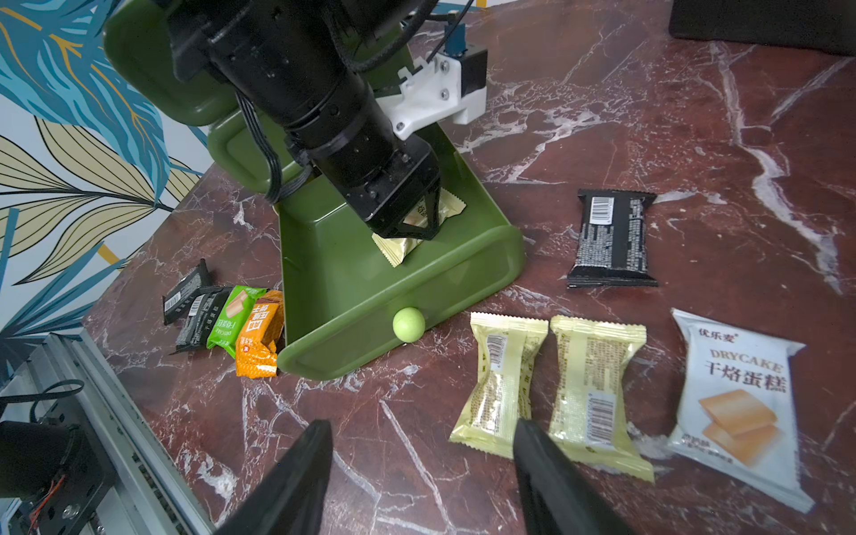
Q: Please work out how wide the green knob at 408,324 is. Answer in inches. Round it.
A: Roughly 1 in.
